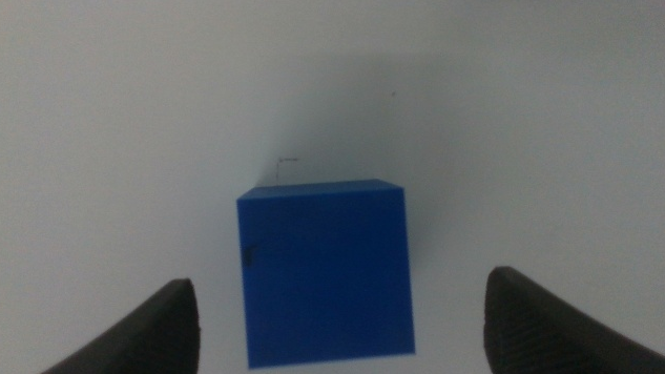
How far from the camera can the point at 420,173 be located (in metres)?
0.19

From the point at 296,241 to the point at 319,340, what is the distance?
31 mm

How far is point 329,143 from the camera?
19.0 cm

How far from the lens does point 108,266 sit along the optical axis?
185 millimetres

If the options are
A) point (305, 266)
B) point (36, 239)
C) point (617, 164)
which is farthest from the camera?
point (617, 164)

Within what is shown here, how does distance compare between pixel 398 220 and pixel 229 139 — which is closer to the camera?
pixel 398 220

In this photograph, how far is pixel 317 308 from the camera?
14.3 centimetres

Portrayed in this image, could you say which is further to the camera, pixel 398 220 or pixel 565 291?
pixel 565 291

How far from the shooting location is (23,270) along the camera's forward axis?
18.2 centimetres

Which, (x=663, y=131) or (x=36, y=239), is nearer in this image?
(x=36, y=239)

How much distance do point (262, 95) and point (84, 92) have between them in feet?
0.22

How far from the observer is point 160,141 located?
18.5 cm

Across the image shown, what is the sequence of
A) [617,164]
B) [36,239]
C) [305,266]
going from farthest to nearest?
[617,164]
[36,239]
[305,266]

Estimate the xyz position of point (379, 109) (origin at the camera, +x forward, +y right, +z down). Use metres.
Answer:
(0.192, 0.019, -0.031)

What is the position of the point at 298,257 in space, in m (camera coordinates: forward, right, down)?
(0.143, -0.010, 0.021)

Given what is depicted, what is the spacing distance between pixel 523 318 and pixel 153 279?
0.461 feet

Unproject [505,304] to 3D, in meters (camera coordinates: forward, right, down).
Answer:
(0.107, 0.039, 0.026)

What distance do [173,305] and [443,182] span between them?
12.6cm

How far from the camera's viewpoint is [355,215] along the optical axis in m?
0.14

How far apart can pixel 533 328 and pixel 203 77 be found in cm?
14.6

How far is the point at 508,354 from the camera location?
0.350ft

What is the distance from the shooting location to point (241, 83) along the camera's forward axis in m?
0.19

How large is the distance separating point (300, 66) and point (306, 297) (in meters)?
0.09
